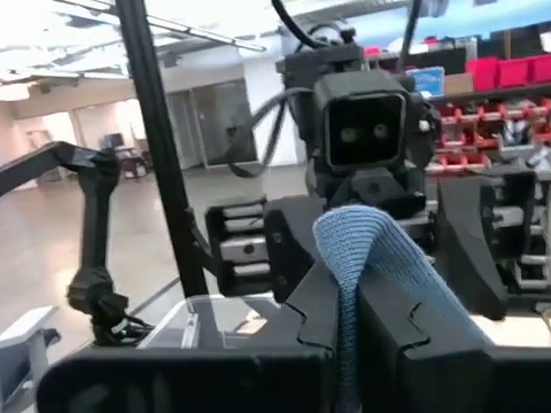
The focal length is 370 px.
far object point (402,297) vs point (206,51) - point (206,51)
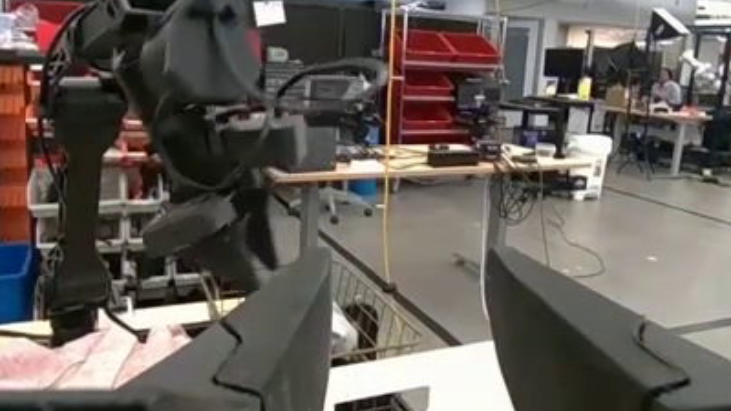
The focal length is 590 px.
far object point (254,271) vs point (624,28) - point (624,28)
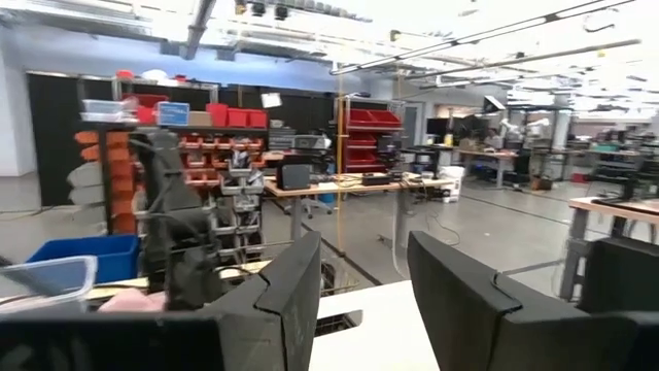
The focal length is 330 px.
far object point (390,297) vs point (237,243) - point (237,243)
